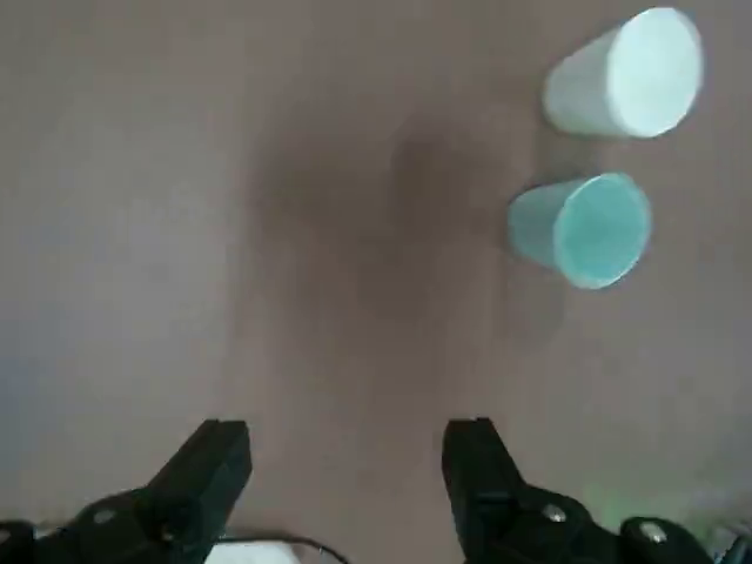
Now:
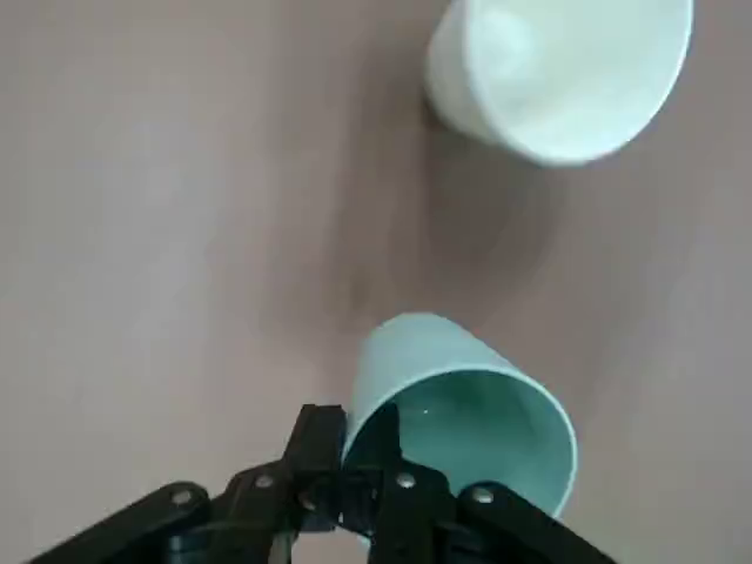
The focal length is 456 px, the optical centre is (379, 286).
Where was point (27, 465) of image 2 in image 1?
[265, 341]
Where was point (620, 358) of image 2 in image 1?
[637, 293]
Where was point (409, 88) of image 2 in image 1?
[529, 105]
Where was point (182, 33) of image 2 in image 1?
[414, 60]
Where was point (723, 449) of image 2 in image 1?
[698, 368]
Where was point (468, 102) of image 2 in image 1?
[590, 107]
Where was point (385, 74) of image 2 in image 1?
[518, 95]
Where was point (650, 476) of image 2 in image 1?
[654, 385]
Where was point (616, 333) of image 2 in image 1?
[635, 274]
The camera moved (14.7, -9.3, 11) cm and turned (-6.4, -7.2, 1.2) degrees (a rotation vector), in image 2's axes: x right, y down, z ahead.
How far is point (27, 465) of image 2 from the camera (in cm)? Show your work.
Same point in image 1: (265, 341)
Lens distortion: small
Corrected for the turn = (265, 341) rotated by (6.4, 7.2, -1.2) degrees = (326, 291)
Disparity in x = 326 − 27 = 299 px
Pixels from centre = 326 − 379 = -53 px
Depth = (focal length × move right − pixels from centre × move ahead) / disparity = (456 × 14.7 − (-53) × 11) / 299 = (6703.2 − (-583)) / 299 = 7286.2 / 299 = 24.4 cm
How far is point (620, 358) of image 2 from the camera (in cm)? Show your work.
Same point in image 1: (637, 293)
Lens distortion: small
Corrected for the turn = (637, 293) rotated by (6.4, 7.2, -1.2) degrees = (720, 234)
Disparity in y = 234 − 358 = -124 px
Pixels from centre = 234 − 286 = -52 px
Depth = (focal length × move down − pixels from centre × move ahead) / disparity = (456 × (-9.3) − (-52) × 11) / (-124) = (-4240.8 − (-572)) / (-124) = -3668.8 / (-124) = 29.6 cm
